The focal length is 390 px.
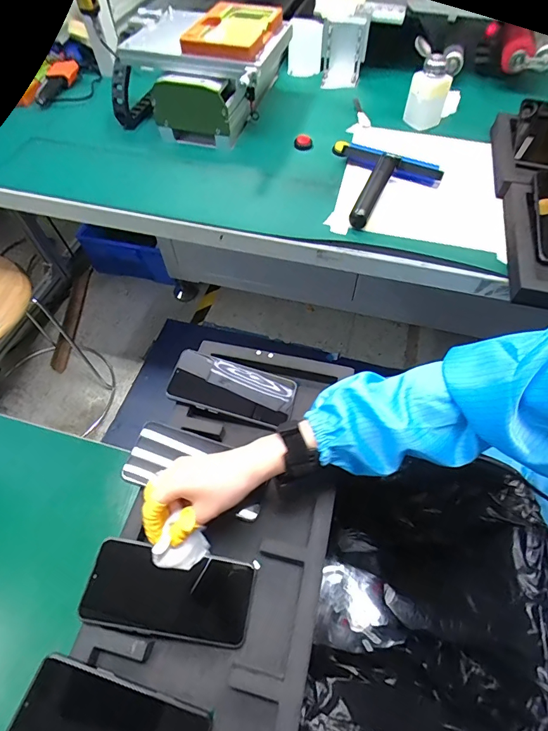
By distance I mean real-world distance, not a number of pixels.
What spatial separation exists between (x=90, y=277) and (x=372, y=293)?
107.9 centimetres

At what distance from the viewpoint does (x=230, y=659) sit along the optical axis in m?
0.39

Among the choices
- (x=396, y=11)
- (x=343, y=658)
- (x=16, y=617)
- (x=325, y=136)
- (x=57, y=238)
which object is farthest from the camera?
(x=57, y=238)

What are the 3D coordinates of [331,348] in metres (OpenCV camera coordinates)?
(0.197, -0.058, 1.335)

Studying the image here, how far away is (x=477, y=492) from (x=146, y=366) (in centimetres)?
107.3

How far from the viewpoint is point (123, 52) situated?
0.69 meters

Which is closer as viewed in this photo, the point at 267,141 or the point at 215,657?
the point at 215,657

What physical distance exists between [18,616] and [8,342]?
97.7cm

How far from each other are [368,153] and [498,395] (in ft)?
1.66

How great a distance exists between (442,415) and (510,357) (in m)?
0.08

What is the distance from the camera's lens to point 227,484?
374 mm

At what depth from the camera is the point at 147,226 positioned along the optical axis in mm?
634

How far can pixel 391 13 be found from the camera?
3.261 feet

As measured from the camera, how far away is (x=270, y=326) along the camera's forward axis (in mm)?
1451

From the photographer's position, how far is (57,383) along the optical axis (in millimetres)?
1300

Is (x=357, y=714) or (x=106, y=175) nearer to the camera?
(x=357, y=714)

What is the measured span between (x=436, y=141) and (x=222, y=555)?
80.1 cm

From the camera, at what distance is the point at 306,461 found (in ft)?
1.24

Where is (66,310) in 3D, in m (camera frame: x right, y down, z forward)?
(-0.729, -0.194, 1.405)

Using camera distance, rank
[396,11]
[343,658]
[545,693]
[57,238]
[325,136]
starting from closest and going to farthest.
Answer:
[545,693] → [343,658] → [325,136] → [396,11] → [57,238]

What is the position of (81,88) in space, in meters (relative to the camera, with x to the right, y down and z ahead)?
(-0.434, -0.625, 0.899)

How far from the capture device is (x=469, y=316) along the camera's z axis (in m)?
1.10

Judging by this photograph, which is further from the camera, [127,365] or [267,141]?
[127,365]
